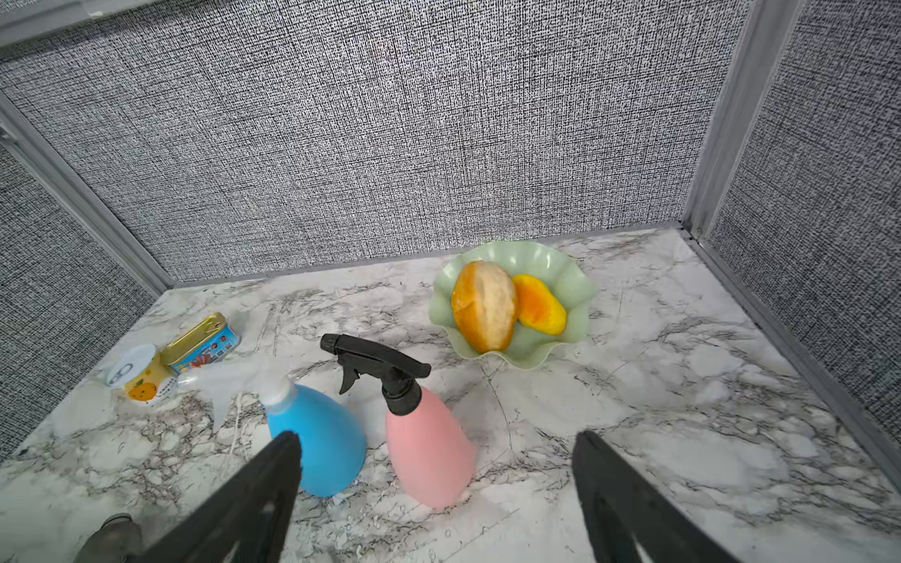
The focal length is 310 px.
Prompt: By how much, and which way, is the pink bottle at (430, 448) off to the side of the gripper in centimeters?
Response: Close to 1.0 centimetres left.

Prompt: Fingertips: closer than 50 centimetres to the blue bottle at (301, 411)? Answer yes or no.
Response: Yes

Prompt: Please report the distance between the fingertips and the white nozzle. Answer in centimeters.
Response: Estimated at 25.2 centimetres.

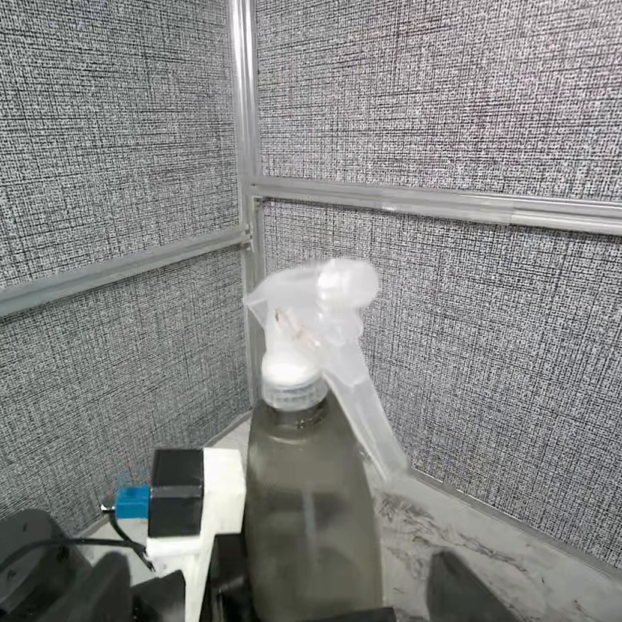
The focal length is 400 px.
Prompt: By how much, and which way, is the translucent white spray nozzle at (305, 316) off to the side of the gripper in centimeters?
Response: Close to 0.9 centimetres right.

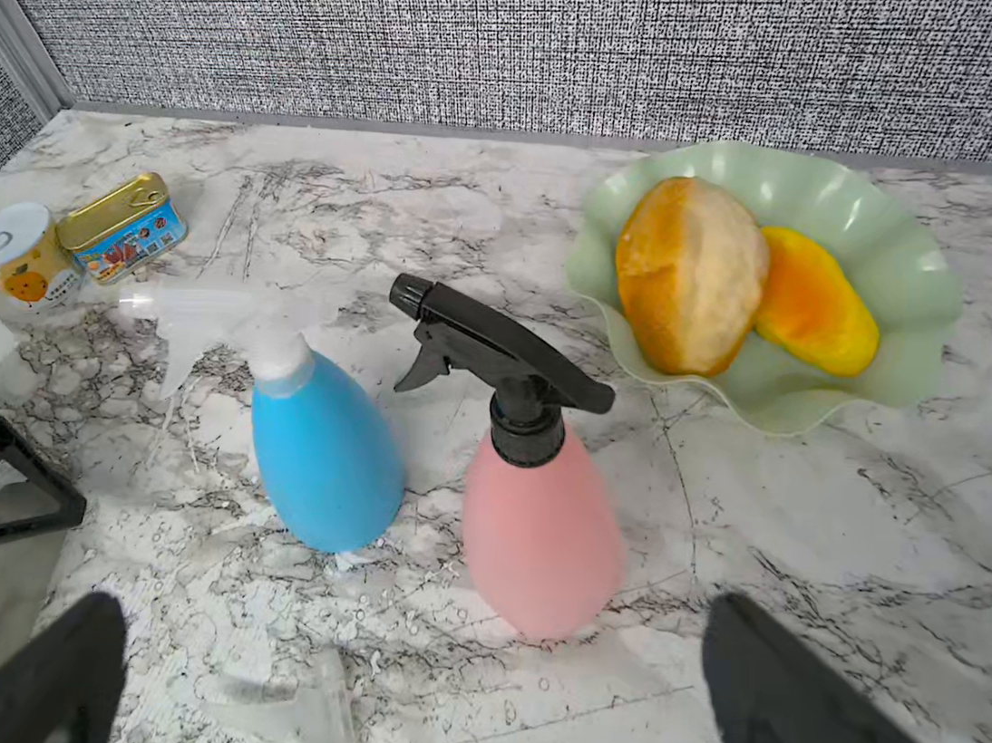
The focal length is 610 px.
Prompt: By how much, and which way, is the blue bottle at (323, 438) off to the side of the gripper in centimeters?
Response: Close to 5.3 centimetres left.

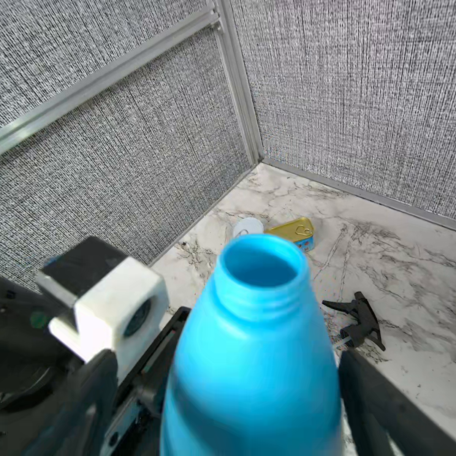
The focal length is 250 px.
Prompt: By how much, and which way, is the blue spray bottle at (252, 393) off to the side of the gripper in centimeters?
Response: Close to 0.6 centimetres right.

